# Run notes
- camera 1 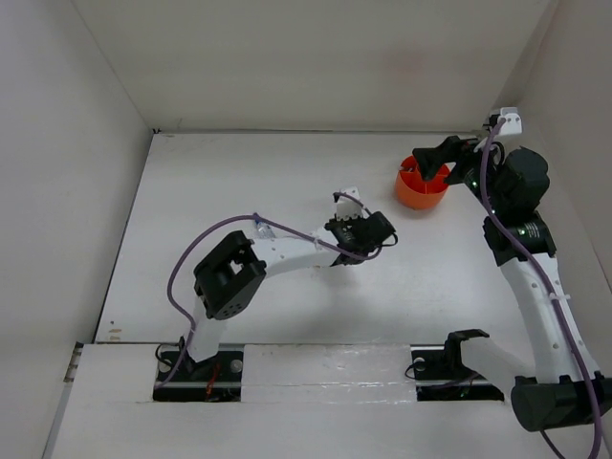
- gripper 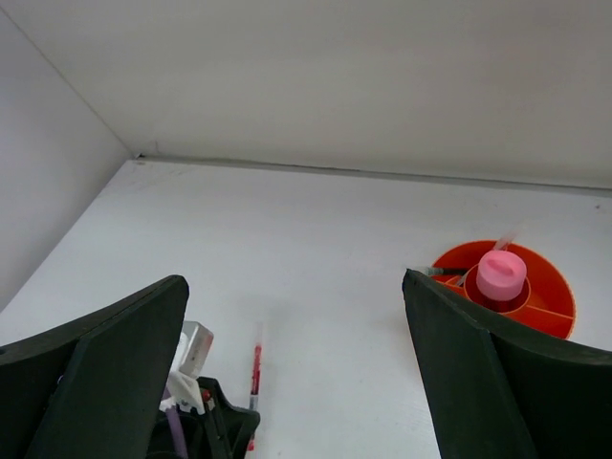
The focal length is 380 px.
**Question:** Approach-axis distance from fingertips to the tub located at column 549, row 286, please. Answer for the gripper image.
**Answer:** I'd say 134 mm.

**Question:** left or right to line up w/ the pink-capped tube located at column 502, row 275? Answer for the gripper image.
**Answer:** Right, no doubt.

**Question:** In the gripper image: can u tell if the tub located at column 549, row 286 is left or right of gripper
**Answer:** Confirmed: right.

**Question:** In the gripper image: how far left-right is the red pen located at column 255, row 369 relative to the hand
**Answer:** Roughly 68 mm to the left.

